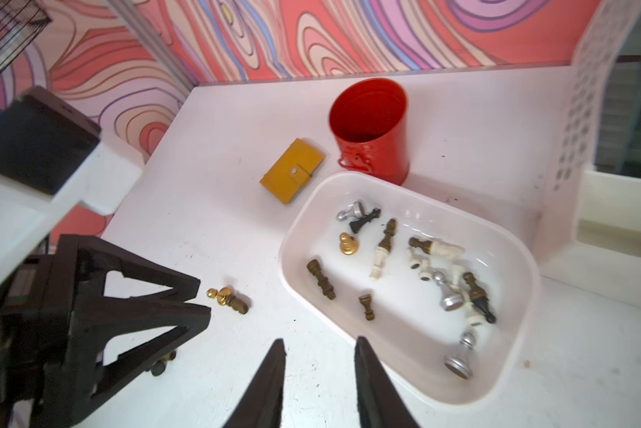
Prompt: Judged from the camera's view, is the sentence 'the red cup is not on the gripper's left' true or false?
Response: true

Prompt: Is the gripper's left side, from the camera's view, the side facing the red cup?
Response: no

